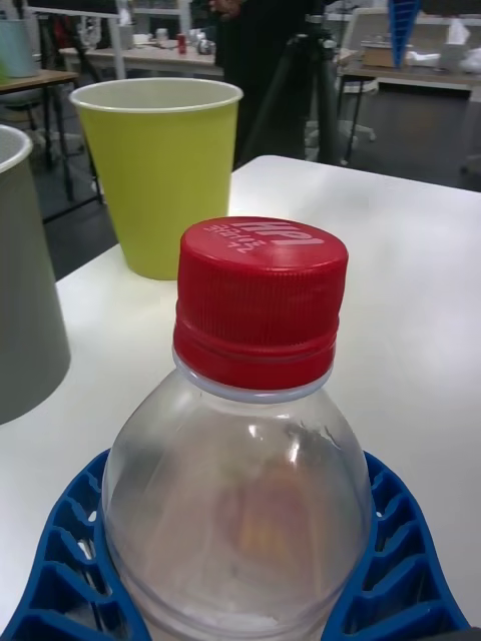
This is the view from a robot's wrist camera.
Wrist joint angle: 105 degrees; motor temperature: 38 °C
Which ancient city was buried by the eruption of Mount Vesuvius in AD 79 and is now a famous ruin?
Pompeii
Along the viewing direction, how far away is pixel column 188, row 147, in centimetres? Round it. Just the number.
45
Is pixel column 212, row 65 in front of pixel column 18, row 238, as seen from the camera? Answer yes or no.
no
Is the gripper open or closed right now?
Closed around the bottle
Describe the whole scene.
A blue gripper is around a clear bottle with a red cap at a white table. A yellow-green cup-shaped container and a gray one stand to the left. Behind them is a room with a dark floor, desks, chairs, a tripod and a person in dark clothing.
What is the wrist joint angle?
The wrist joint angle is 105 degrees.
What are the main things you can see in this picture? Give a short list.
Bottle, two nearby cups, white table, blue gripper fingers, tripod
What's the camera depth reading for the point at column 25, row 291, in centimetres? Round it. Just the number.
33
